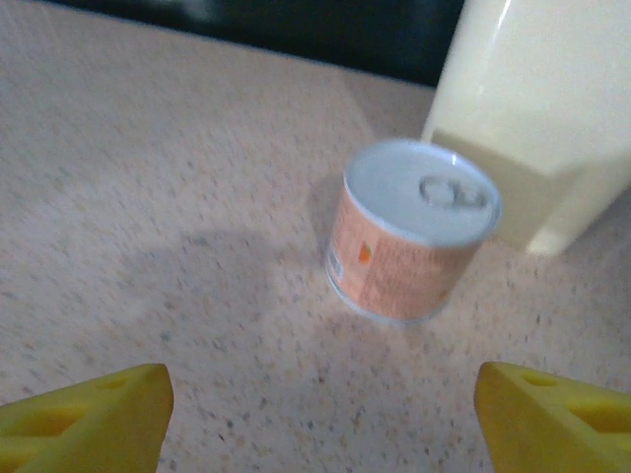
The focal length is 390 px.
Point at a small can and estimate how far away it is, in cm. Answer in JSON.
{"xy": [408, 245], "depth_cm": 16.2}
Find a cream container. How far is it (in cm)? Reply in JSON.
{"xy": [538, 118], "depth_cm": 20.0}
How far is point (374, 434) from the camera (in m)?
0.162
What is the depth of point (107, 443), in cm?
6.8
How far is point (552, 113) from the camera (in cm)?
19.5
